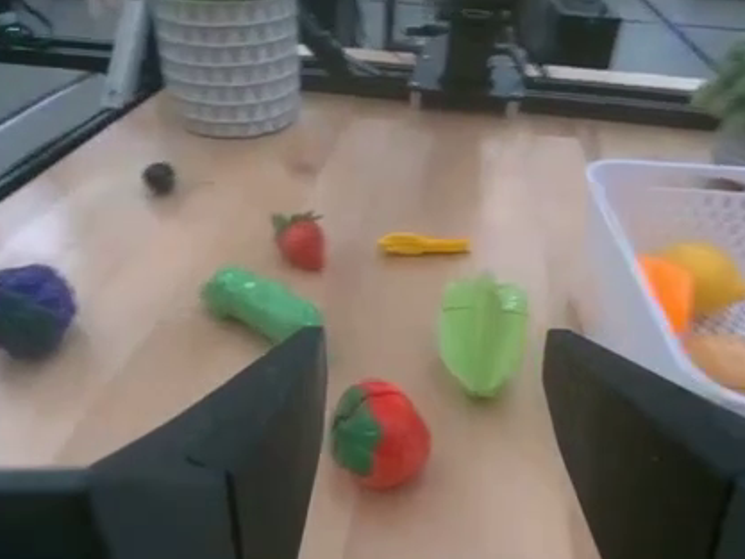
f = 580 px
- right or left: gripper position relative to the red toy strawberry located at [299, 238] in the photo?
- right
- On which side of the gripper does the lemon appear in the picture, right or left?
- right
